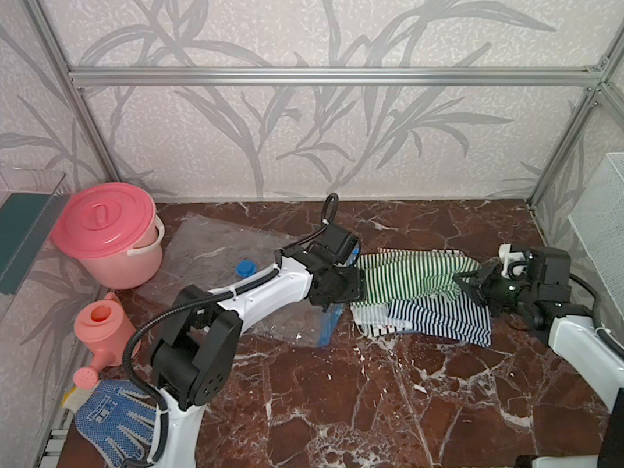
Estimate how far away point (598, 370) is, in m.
0.53
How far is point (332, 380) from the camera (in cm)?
90.1
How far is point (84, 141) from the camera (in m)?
1.06
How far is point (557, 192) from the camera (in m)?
1.18
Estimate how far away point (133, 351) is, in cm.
49.0
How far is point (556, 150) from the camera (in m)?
1.12
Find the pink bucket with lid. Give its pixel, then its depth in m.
(115, 232), 0.913 m
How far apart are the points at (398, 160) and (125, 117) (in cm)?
71.3
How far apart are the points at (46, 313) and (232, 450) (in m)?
0.49
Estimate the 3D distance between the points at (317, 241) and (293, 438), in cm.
38.9
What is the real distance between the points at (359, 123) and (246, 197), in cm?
39.5
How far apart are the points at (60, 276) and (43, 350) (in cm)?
16.4
